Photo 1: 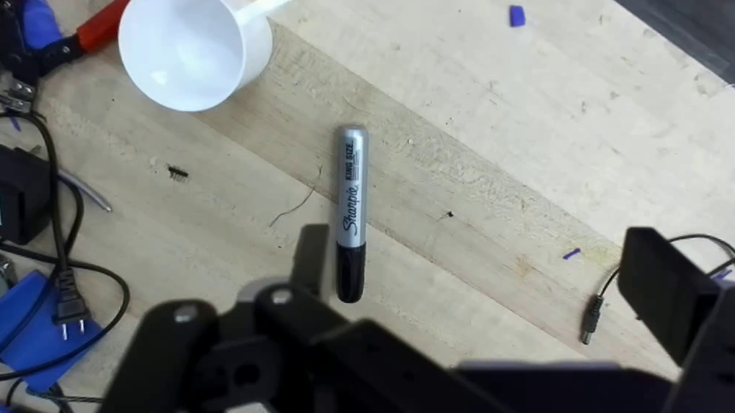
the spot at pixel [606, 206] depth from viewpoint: 0.403 metres
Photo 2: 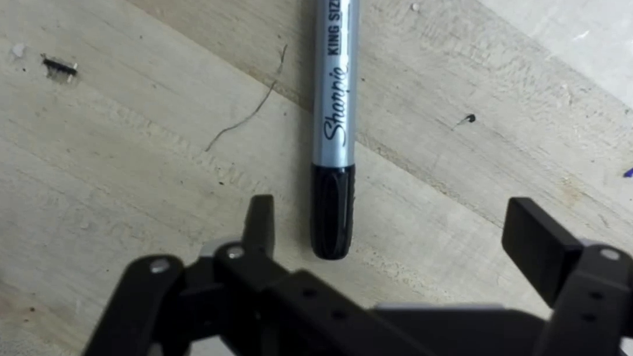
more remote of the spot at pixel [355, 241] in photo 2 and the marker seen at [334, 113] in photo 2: the spot at pixel [355, 241] in photo 2
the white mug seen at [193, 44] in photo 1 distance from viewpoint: 0.311 metres
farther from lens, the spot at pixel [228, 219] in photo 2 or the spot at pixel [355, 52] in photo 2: the spot at pixel [228, 219] in photo 2
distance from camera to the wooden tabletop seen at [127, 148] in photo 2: 0.220 metres
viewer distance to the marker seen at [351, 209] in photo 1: 0.395 metres
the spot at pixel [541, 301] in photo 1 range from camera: 0.435 metres
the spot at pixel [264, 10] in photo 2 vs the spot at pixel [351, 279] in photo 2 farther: the spot at pixel [351, 279] in photo 2
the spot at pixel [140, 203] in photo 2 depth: 0.227 metres
